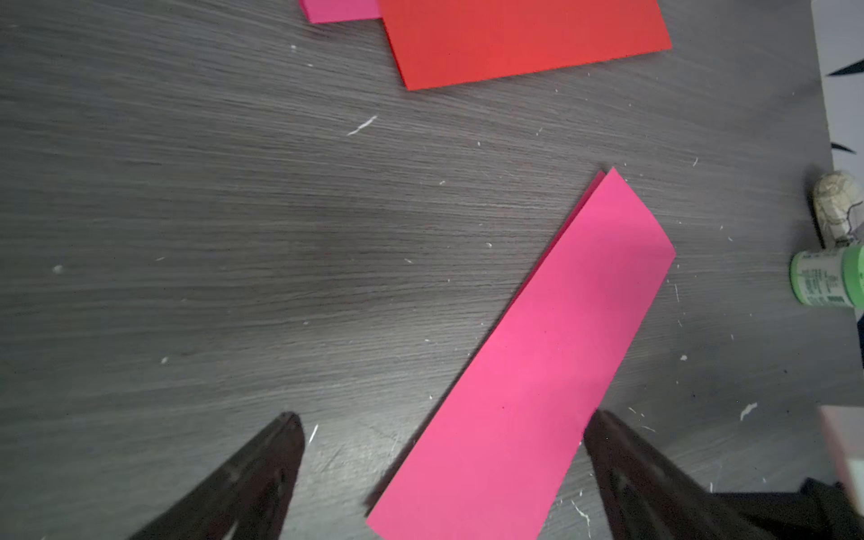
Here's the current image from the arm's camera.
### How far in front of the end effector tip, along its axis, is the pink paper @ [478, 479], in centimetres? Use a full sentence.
Projected onto the approach axis, the distance from the fingertips to the pink paper @ [478, 479] comes to 5.4 centimetres.

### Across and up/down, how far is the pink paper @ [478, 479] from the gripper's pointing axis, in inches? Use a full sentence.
Aligning the claw with the pink paper @ [478, 479] in the end effector's frame takes 1.0 inches to the right and 4.8 inches down.

